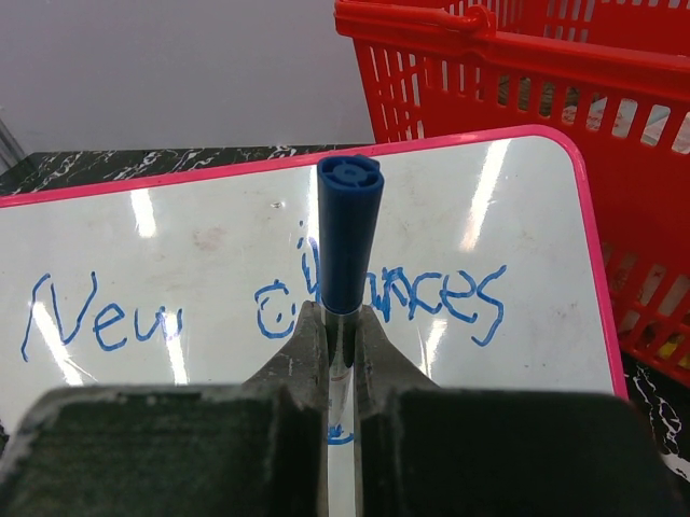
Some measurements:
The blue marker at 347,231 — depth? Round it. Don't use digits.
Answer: Eight centimetres.
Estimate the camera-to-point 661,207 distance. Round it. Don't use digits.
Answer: Twenty-five centimetres.
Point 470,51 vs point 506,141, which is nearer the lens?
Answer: Point 506,141.
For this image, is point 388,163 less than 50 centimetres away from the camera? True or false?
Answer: True.
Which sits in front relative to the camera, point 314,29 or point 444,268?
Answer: Point 444,268.
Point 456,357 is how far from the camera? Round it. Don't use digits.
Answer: Twenty-two centimetres.
